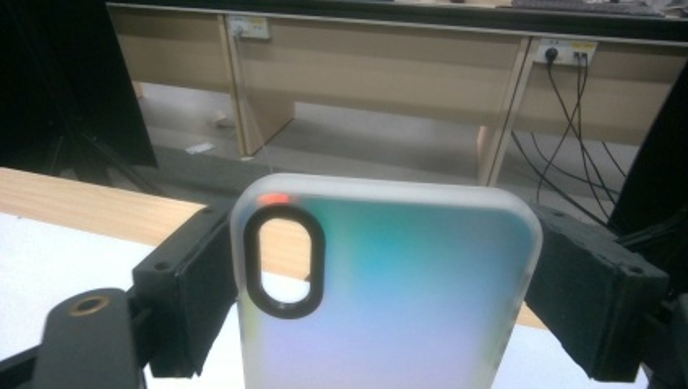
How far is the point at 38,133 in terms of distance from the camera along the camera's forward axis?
1233mm

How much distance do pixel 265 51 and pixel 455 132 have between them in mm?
1269

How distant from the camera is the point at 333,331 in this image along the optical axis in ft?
0.28

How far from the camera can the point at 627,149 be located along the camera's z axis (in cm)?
184.8

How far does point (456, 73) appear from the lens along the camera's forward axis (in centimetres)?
138.9

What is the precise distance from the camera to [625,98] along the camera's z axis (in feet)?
4.10

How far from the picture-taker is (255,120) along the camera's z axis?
1.78m

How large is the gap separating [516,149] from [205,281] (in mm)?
2197

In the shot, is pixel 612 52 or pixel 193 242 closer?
pixel 193 242

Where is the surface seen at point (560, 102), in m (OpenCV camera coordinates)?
(0.818, -0.349, 1.323)

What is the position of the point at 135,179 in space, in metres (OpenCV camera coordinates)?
(-0.845, -0.065, 1.422)

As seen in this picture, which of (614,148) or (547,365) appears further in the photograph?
(614,148)

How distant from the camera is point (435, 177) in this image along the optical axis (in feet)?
5.78

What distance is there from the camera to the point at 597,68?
1216 mm

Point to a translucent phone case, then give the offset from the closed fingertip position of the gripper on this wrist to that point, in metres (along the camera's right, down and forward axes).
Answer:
[390, 299], offset (0.002, 0.018, -0.029)

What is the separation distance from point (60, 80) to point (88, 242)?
121.1cm

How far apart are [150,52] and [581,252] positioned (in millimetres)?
1958

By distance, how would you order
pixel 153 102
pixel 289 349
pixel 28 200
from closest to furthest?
pixel 289 349
pixel 28 200
pixel 153 102
